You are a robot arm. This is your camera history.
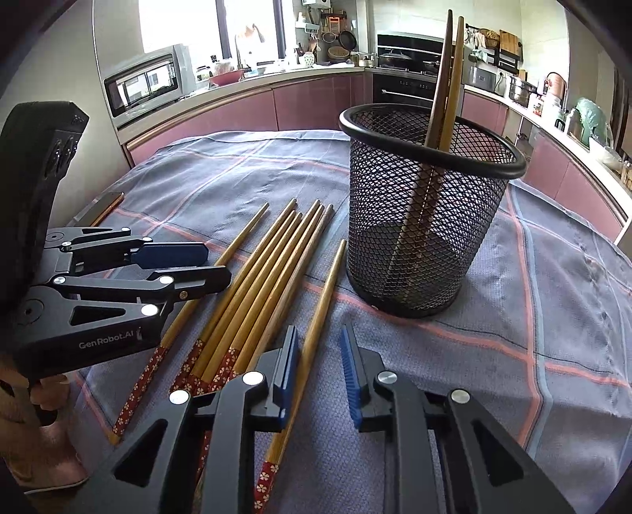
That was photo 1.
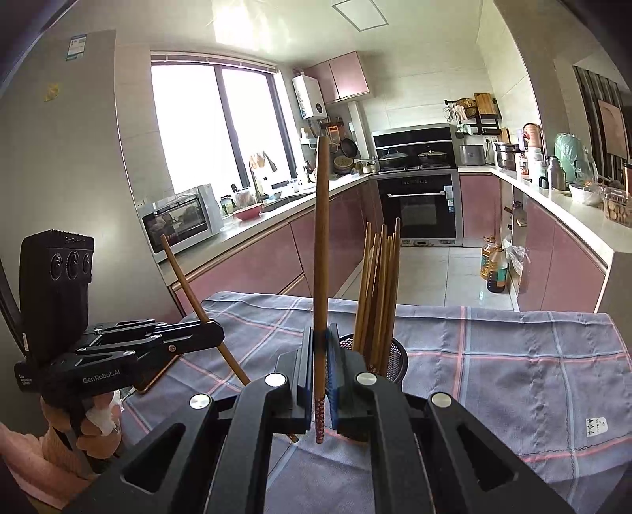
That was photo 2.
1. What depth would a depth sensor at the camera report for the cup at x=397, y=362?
About 8.6 inches from the camera.
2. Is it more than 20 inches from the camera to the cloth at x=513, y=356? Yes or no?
No.
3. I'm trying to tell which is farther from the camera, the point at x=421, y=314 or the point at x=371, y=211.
My answer is the point at x=371, y=211.
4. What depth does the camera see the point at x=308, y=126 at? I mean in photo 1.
I'd say 49.8 inches.
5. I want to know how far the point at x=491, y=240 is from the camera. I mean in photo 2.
57.0 inches, roughly.
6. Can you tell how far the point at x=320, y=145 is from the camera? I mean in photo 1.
11.2 inches or so.
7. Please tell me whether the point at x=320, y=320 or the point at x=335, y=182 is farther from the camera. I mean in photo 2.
That would be the point at x=335, y=182.
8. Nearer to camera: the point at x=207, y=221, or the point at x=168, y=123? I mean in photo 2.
Closer: the point at x=207, y=221
